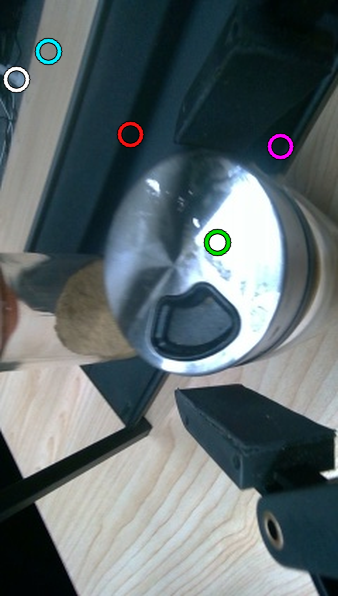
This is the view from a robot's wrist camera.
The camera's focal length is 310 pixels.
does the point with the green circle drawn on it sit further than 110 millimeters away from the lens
No
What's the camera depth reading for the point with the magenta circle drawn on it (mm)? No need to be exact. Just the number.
149
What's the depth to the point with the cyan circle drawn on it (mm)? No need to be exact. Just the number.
301
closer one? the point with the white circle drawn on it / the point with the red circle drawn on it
point with the red circle drawn on it
